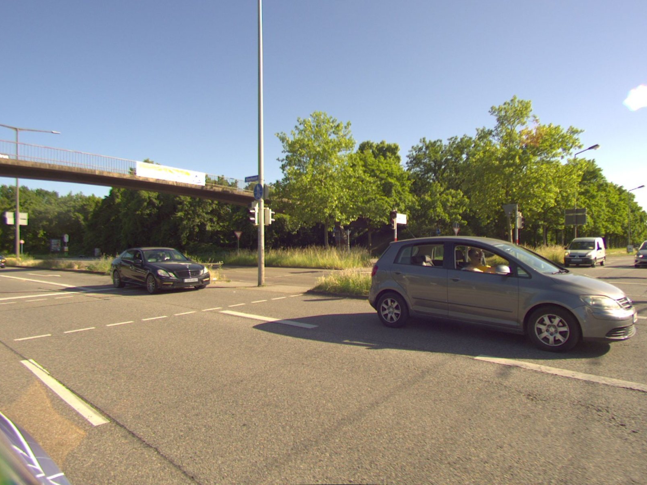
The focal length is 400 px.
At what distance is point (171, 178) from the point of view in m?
28.6

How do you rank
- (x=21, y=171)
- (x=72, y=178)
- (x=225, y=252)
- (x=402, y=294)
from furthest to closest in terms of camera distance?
(x=225, y=252) > (x=72, y=178) > (x=21, y=171) > (x=402, y=294)

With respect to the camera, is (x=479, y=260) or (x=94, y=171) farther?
(x=94, y=171)

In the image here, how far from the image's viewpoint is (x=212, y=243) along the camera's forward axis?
183 feet

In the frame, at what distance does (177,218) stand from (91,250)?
27.3 m

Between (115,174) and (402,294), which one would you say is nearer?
(402,294)

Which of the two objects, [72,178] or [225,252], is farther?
[225,252]

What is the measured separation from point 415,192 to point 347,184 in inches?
983

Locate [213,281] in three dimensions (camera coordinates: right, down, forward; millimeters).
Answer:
(-4531, 1579, 16955)

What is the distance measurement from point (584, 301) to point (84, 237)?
7983 centimetres

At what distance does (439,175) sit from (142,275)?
4673 cm

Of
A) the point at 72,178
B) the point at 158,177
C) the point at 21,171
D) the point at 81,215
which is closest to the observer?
the point at 21,171

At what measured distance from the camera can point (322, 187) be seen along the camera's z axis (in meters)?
29.6

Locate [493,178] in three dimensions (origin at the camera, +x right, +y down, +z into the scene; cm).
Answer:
(1273, -467, 2949)

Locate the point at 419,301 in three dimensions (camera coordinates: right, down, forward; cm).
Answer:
(160, 95, 658)

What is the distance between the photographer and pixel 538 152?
26654 mm

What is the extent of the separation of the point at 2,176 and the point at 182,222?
30.3m

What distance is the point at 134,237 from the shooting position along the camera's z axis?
193 ft

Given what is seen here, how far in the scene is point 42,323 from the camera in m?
8.43

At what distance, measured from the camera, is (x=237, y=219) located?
46.5 meters

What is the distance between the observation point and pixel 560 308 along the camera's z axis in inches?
204

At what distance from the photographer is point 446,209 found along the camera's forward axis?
43.0 metres

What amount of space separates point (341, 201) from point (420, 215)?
16958 millimetres
